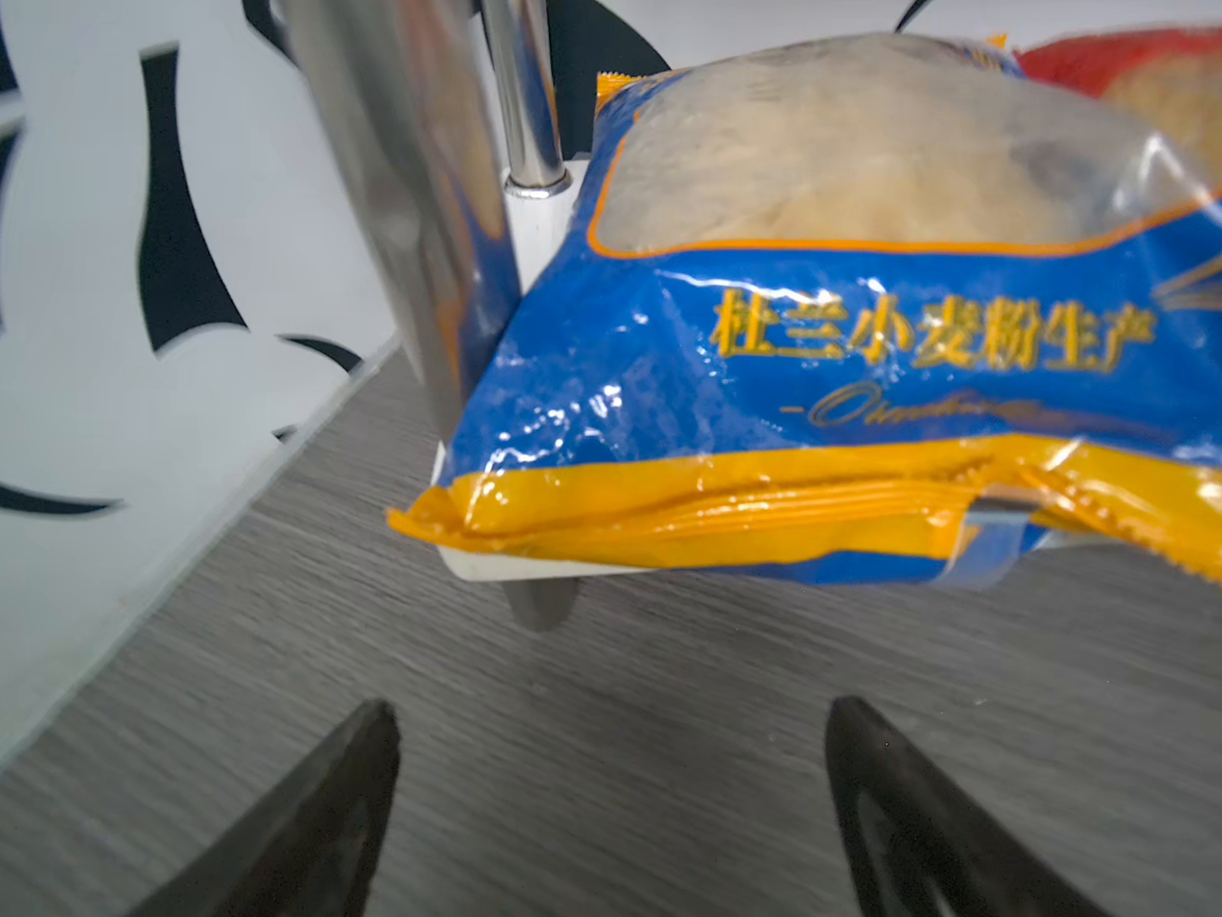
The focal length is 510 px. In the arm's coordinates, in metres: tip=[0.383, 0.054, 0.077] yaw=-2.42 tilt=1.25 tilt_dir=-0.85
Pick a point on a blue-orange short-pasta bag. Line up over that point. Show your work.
Blue-orange short-pasta bag: pixel (847, 355)
Spot straight below the gripper: (605, 809)
Error right in the image ≈ 0.042 m
Error up in the image ≈ 0.040 m
Image right, in the arm's axes = (cos(yaw), sin(yaw)) = (cos(-2.42), sin(-2.42)) = (-0.751, -0.661)
Image up, in the arm's axes = (-sin(yaw), cos(yaw)) = (0.661, -0.751)
Move = error right × image right + error up × image up = 0.042 × (-0.751, -0.661) + 0.040 × (0.661, -0.751) = (-0.005, -0.058) m
New position = tip + move = (0.383, 0.054) + (-0.005, -0.058) = (0.378, -0.004) m
Distance to move = √((-0.005)² + (-0.058)²) = 0.058 m
Already lined up (within 0.02 m)? 0.058 ≥ 0.02, so no
